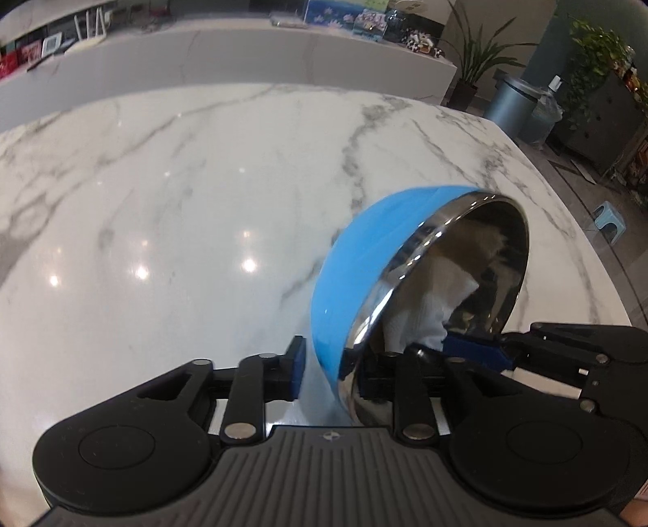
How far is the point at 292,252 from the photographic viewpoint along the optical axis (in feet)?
0.73

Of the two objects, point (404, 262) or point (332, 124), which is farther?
point (332, 124)

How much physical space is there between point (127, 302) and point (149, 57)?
4.244 feet

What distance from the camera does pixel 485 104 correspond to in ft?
5.39

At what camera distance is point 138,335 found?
162 millimetres

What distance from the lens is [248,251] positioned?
21.5 centimetres

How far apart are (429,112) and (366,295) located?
472 mm

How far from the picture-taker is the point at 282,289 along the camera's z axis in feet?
0.67

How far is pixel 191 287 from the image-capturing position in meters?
0.19

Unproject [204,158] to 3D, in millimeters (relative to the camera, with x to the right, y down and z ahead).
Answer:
(-115, -101, 264)

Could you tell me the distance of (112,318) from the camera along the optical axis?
0.16 meters

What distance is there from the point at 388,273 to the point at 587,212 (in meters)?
2.15

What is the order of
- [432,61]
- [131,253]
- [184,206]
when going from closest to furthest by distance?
[131,253] < [184,206] < [432,61]

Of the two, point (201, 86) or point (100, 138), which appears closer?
point (100, 138)

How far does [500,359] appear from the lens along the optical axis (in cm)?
13.8

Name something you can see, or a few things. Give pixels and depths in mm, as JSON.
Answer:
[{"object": "tilted bowl", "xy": [349, 276], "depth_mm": 101}]

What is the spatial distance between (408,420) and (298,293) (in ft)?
0.49

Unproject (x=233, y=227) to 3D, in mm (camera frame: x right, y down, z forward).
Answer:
(-70, -28, 225)
